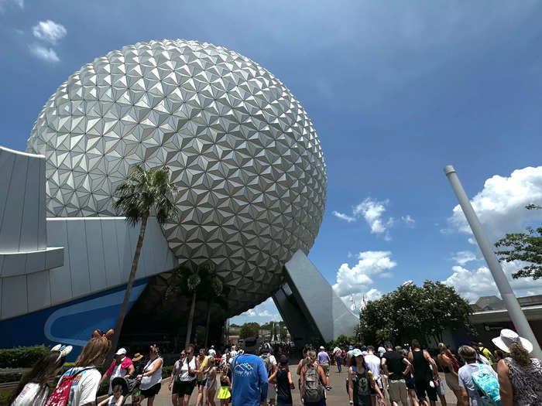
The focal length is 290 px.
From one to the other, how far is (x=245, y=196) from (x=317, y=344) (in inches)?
542

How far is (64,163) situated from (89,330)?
10525 millimetres

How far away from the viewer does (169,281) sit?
20.1m

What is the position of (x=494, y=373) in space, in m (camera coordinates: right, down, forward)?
(2.91, 2.23, 3.80)

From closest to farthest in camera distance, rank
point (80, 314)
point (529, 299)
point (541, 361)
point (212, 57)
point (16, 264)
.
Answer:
point (541, 361)
point (16, 264)
point (80, 314)
point (212, 57)
point (529, 299)

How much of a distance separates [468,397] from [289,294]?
87.0 ft

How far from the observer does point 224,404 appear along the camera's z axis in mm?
5906

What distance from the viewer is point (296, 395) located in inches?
376

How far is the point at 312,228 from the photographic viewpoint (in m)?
26.0

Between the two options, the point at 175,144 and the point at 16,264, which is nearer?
the point at 16,264

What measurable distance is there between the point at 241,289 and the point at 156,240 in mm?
8682

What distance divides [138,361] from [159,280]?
48.1 feet

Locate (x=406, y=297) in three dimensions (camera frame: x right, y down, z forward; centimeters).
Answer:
(1006, 699, 2159)

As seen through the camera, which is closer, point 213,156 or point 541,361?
point 541,361

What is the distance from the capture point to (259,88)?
2281 cm

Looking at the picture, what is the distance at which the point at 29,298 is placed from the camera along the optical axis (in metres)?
12.0

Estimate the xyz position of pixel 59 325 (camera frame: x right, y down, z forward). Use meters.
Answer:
(-9.62, 5.59, 13.26)

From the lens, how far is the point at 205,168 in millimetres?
19203

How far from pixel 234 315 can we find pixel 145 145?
1828 cm

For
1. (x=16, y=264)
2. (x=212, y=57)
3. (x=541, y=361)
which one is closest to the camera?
(x=541, y=361)

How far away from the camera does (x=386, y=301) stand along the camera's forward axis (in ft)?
73.0

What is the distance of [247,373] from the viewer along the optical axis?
347 centimetres
